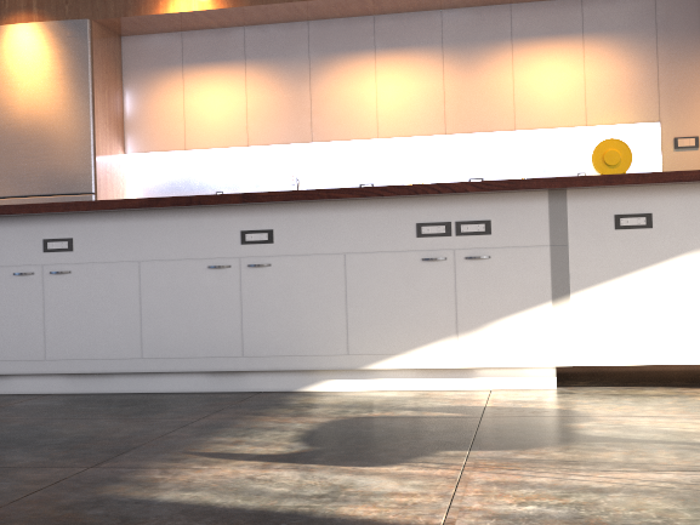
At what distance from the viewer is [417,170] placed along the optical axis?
7963 millimetres

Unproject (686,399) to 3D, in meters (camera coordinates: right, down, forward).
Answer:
(1.37, 0.56, 4.45)

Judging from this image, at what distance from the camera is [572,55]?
7.55m

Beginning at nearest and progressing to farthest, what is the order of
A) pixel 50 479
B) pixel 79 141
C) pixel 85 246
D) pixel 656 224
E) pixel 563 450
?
pixel 50 479 → pixel 563 450 → pixel 656 224 → pixel 85 246 → pixel 79 141

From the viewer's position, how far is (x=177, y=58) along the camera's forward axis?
8.03m

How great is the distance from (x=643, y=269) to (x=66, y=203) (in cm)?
275

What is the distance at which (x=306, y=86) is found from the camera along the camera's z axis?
7866 millimetres

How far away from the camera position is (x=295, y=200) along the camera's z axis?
503 cm

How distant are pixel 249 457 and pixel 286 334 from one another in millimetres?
1883

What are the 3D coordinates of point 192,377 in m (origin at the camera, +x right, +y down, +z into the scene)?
(-0.78, 0.57, 5.29)

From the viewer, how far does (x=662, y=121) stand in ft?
24.4

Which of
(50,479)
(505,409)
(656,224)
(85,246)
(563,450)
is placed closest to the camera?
(50,479)

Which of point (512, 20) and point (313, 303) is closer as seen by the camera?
point (313, 303)

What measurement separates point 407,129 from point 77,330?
3.26m

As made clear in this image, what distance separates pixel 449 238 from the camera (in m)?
5.02

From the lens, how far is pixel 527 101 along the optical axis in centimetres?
760

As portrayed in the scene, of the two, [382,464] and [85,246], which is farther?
[85,246]

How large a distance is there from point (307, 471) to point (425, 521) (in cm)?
72

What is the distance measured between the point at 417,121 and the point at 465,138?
1.35 ft

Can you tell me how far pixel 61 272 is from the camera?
5.33 m

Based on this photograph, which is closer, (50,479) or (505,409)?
(50,479)

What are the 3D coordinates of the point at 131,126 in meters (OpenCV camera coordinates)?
(-1.66, -1.03, 8.09)

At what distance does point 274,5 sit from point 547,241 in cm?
329
